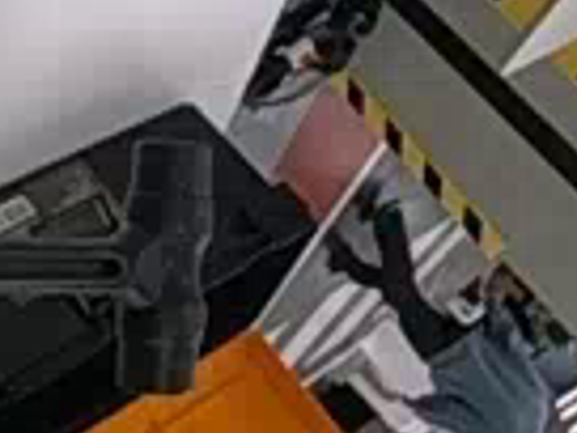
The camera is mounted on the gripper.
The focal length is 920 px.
Range to point x=299, y=112 in meters? -> It's about 3.32 m away.
Estimate depth: point x=460, y=214. Use meters. -> 3.01 m from the camera.
What margin of depth does point x=566, y=222 have over point x=31, y=27 in meters? -> Roughly 2.24 m.
